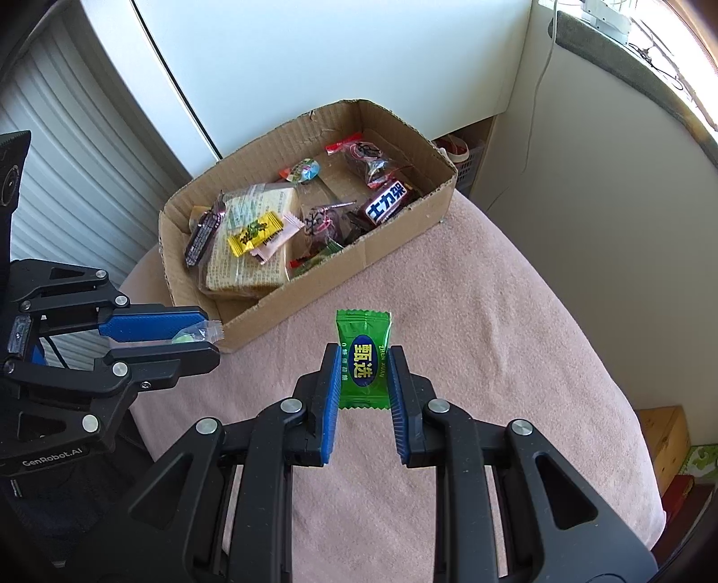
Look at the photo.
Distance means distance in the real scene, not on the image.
measured distance pixel <546, 357> to pixel <172, 427> = 15 inches
3D dist pixel <531, 398> to pixel <390, 456> = 5 inches
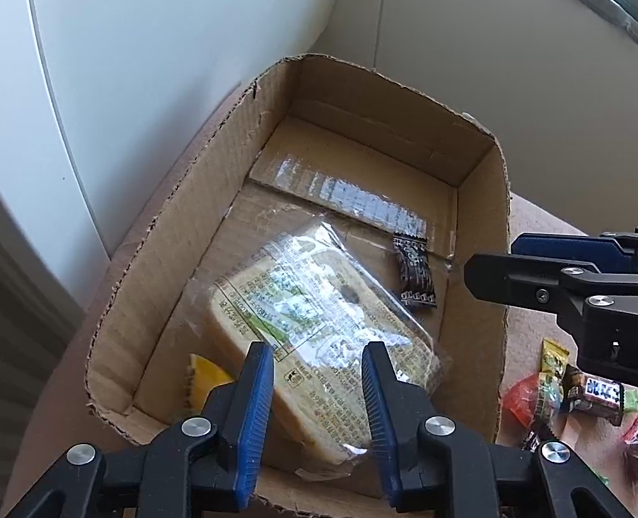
measured distance pixel <272, 303> to pixel <607, 96> = 29 inches
3D dist pixel <337, 501> to pixel <358, 137> = 10 inches
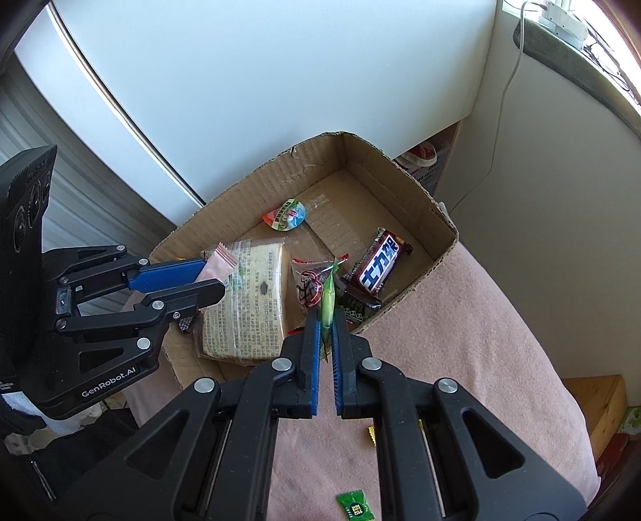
measured distance pixel <213, 183> to pixel <522, 281> = 32 inches
3D dist pixel <352, 183> to pixel <190, 83> = 8 inches
